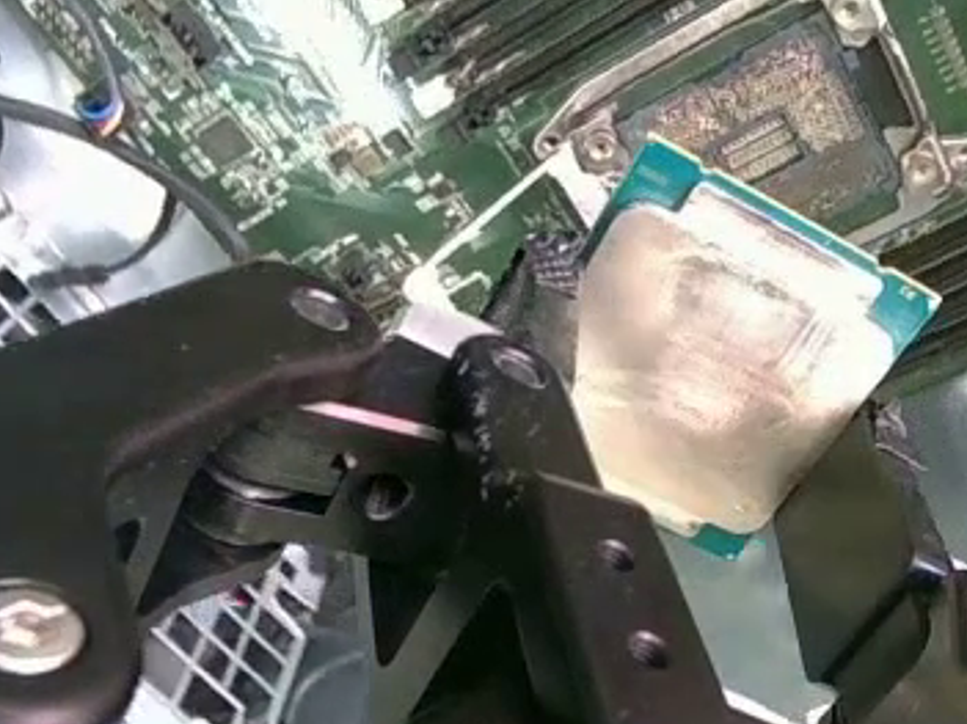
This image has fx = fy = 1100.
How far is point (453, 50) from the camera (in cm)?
26.9
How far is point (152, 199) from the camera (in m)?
0.312
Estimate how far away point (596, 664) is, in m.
0.075
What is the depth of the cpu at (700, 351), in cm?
15.4
